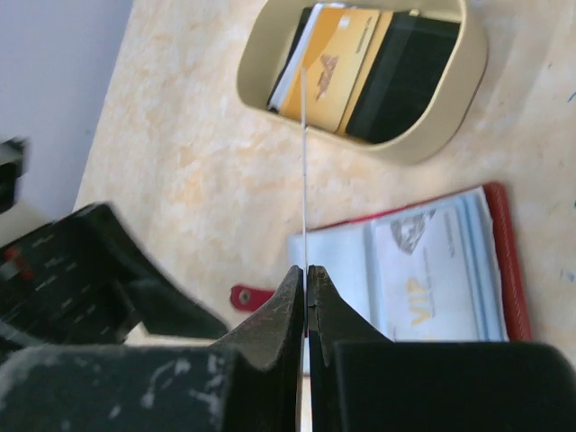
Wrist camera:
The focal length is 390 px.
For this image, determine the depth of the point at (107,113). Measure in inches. 26.1 in
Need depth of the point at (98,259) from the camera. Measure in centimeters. 26.3 cm
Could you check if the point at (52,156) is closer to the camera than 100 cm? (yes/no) Yes
